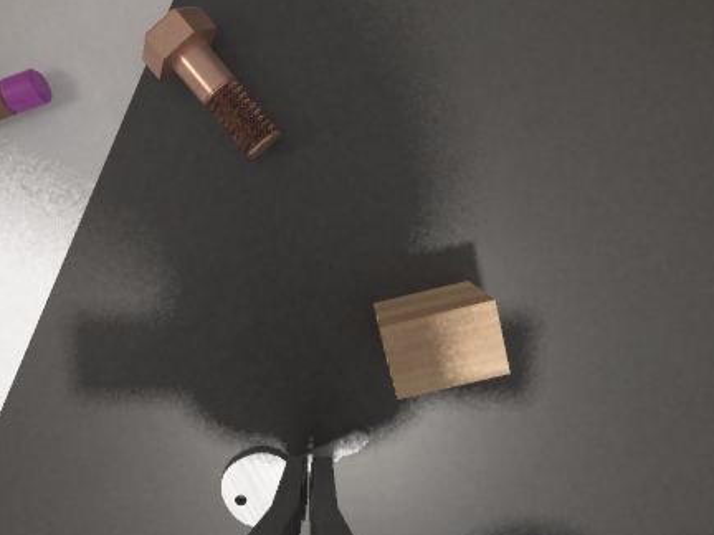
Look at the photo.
nearer the camera? the key at 266,469 or the block at 442,339
Answer: block
How far does the camera sit from the point at 561,468, in m? Just the number.
Answer: 0.189
Could you figure out which of the point at 579,324 and the bolt at 205,75 is farther away?
Answer: point at 579,324
What's the distance between the key at 266,469 and the block at 442,339, in m? Just the number.
Answer: 0.077
Q: distance between the bolt at 205,75 and the point at 248,529, in m? Just the number.
Answer: 0.144
Please determine how far apart the point at 147,165 and the point at 218,10 are. (Unit: m) Just the number.
Answer: 0.050
Taking 0.2 m as the threshold, is the point at 147,165 beyond it from the camera?
Answer: no
How far into the scene is the point at 218,10, counting from the camera, in m? Just the number.
Answer: 0.167
